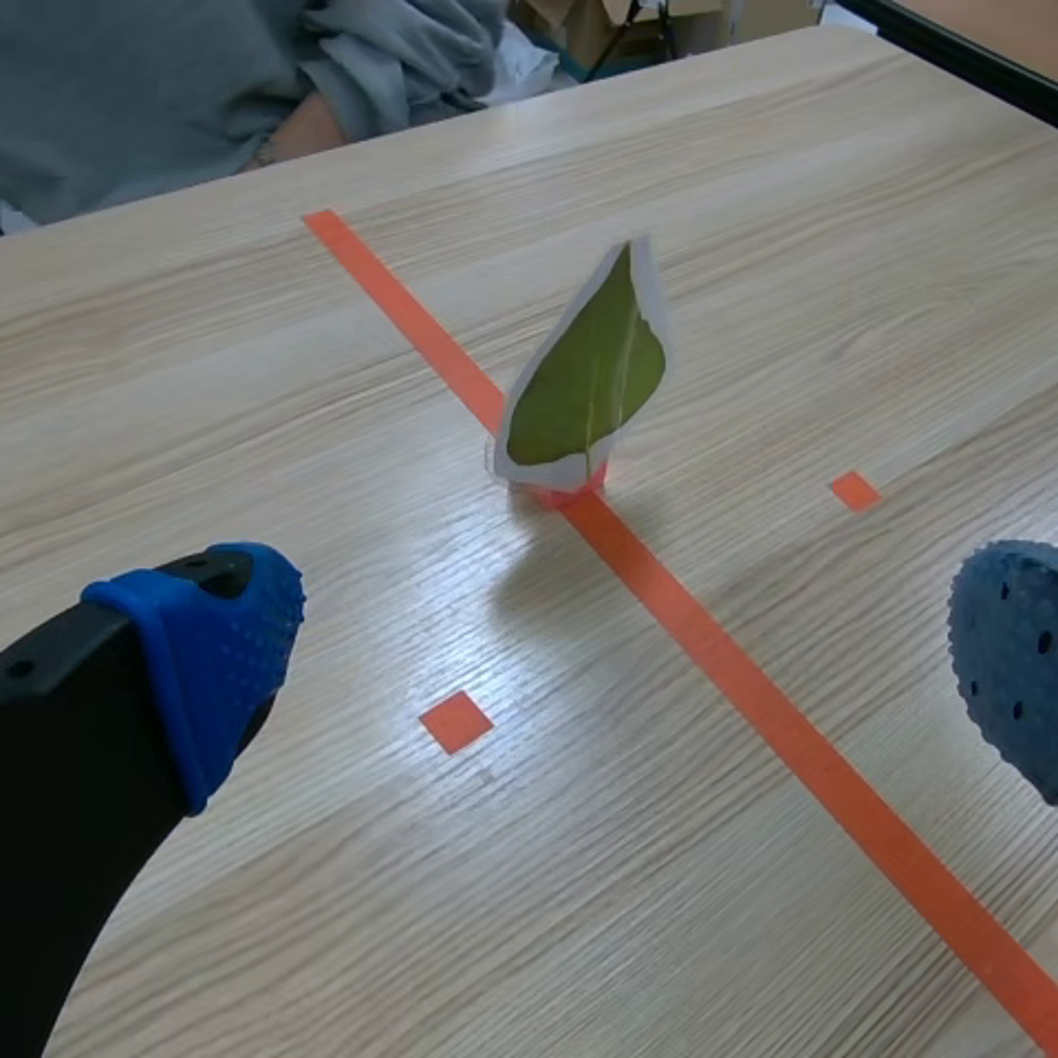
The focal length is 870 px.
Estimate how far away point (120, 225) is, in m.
0.489
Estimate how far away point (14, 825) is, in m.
0.071
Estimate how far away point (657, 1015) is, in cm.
26.6
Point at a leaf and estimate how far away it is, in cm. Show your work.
Pixel: (607, 362)
Opposite edges: (531, 465), (656, 289)
Size in pixels = sqrt((656 - 531)^2 + (465 - 289)^2) = 216 px
Physical size: about 8.4 cm
Distance = focal length * physical size / size in pixels = 870 * 8.4 / 216 = 33.8 cm
